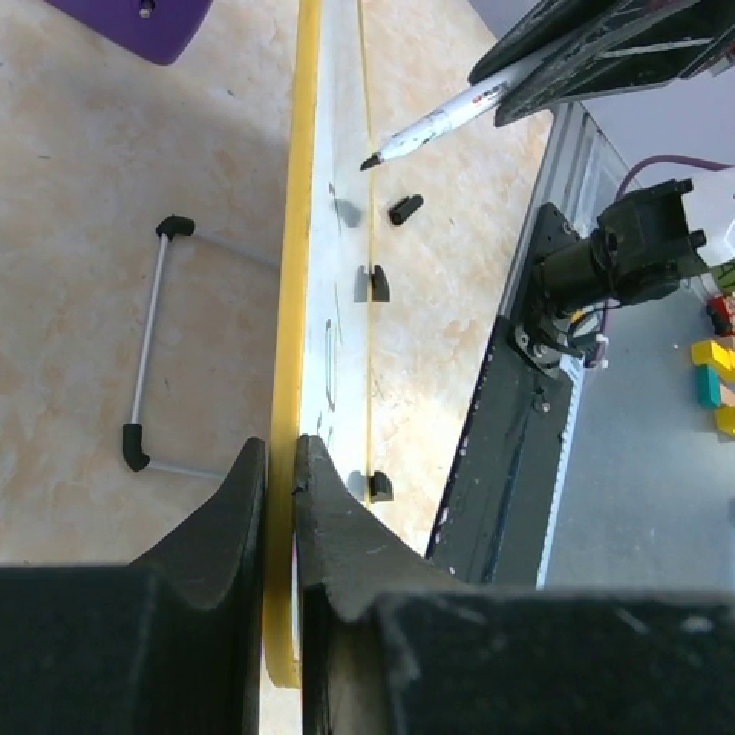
Gripper needs to go left or right to reach the marker? Tell me briefly.
=> For the marker, it's right.
Tell me how much farther the gripper must advance to line up with the purple block. Measure in cm. Tell me briefly.
=> Approx. 33.8 centimeters.
What lateral offset do the fingertips have to make up to be aligned with the purple block? Measure in cm. Tell me briefly.
=> It's 8.2 centimeters to the left.
how far till the fingertips are even with the marker
Measure in cm. Tell me briefly.
=> The marker is 14.0 centimeters ahead.
